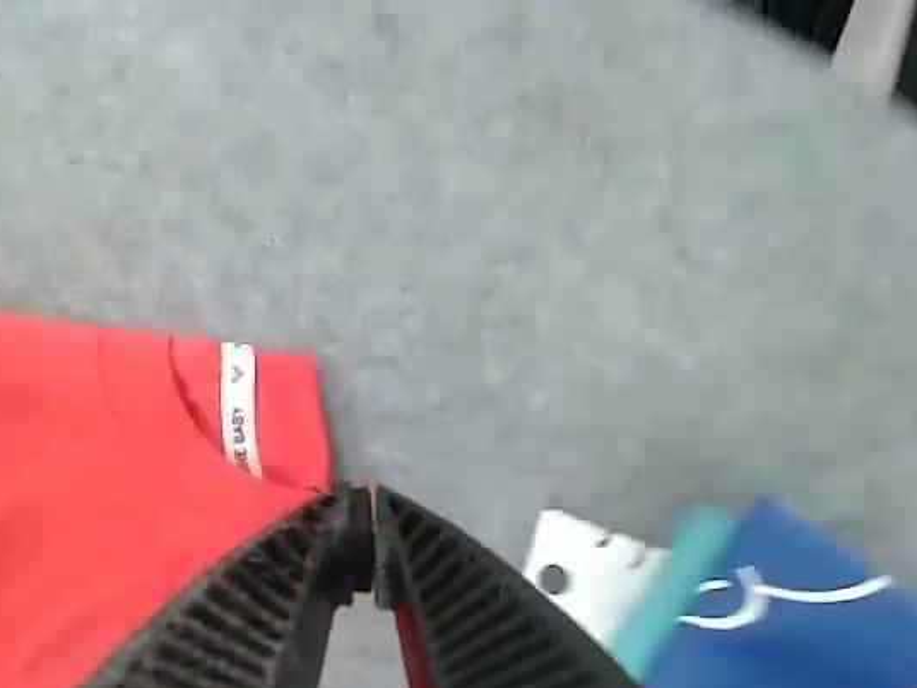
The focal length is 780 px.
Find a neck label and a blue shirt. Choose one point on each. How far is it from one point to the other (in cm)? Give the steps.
Neck label: at (238, 411), depth ≈ 25.2 cm
Blue shirt: at (839, 687), depth ≈ 21.4 cm
Gap across the image ≈ 18.9 cm
Depth gap = 25.2 − 21.4 = 3.8 cm
Total distance = √(gap across the image² + depth gap²) = √(18.9² + 3.8²) = 19.3 cm
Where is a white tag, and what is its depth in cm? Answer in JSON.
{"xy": [589, 574], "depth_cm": 25.4}
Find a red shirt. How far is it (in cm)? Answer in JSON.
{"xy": [33, 497], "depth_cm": 24.4}
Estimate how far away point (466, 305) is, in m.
0.273
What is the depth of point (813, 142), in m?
0.297
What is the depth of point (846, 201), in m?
0.296
